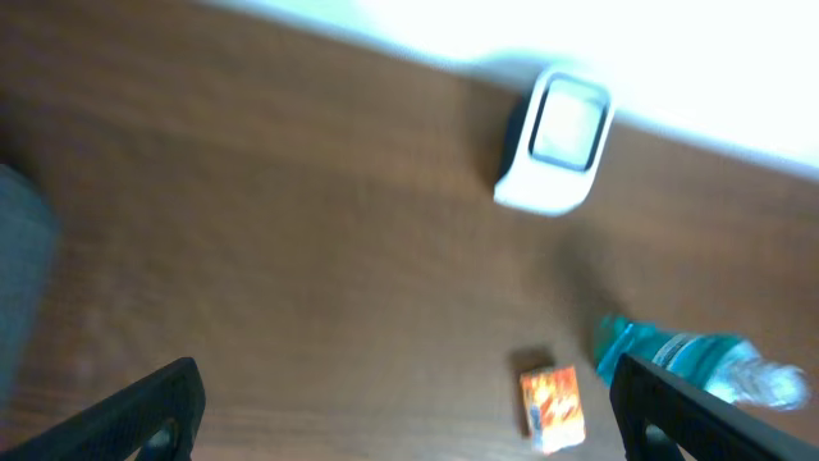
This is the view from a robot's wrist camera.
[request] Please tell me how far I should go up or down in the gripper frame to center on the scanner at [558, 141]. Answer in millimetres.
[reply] 31 millimetres down
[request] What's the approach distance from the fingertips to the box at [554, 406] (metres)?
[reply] Roughly 0.225 metres
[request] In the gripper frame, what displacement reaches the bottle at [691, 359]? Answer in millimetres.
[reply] 246 millimetres to the right / 187 millimetres down / 205 millimetres forward
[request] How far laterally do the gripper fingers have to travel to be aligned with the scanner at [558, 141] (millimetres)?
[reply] 149 millimetres to the right
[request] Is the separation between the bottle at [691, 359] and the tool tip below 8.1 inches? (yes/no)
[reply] No
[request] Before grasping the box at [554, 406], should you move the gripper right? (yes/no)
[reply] Yes
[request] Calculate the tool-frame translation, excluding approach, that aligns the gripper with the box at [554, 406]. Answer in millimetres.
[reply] 144 millimetres to the right / 268 millimetres down
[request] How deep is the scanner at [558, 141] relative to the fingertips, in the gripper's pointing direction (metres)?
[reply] Roughly 0.348 metres
